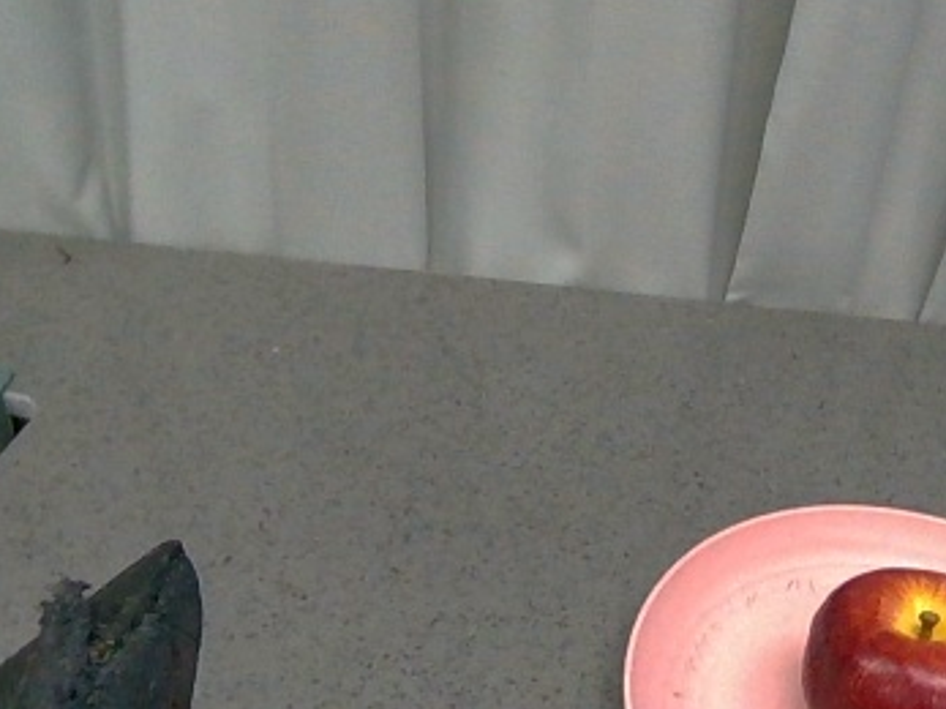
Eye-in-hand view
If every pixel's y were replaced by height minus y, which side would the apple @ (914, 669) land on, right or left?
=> right
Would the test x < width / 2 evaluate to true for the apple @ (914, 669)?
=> no
